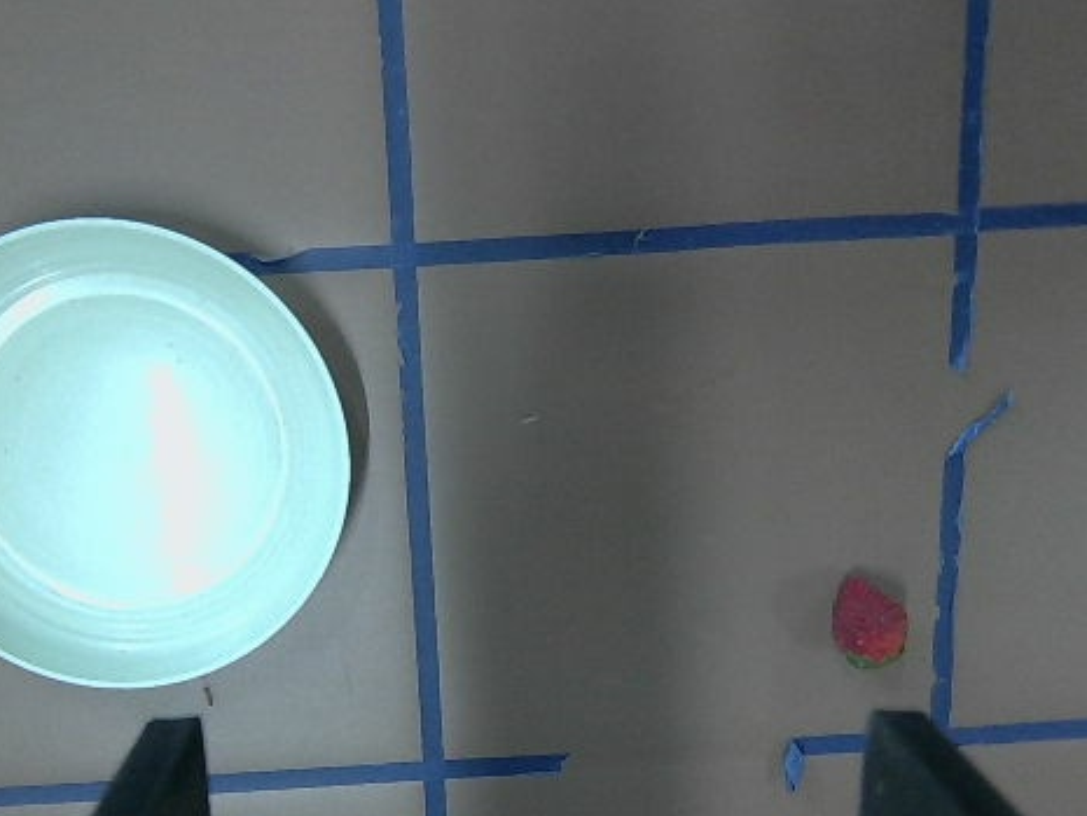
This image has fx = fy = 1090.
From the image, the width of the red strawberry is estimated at 0.03 m.
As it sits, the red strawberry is 0.03 m tall.
